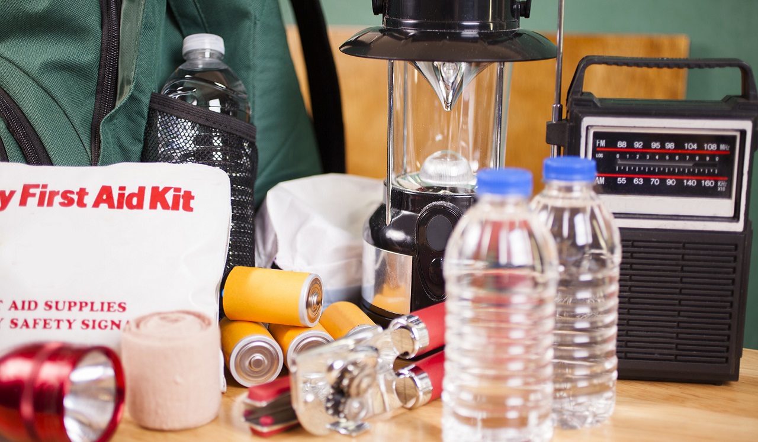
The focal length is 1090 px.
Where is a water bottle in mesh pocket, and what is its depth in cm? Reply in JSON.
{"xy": [210, 149], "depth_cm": 76.1}
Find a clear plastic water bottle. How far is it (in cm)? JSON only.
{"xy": [582, 293], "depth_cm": 64.5}
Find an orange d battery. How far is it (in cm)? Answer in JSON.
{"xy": [273, 296], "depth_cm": 68.6}
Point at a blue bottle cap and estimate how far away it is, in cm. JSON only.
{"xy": [505, 181], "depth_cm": 57.4}
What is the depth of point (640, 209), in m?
0.672
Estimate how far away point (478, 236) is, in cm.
59.0
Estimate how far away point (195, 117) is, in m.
0.756
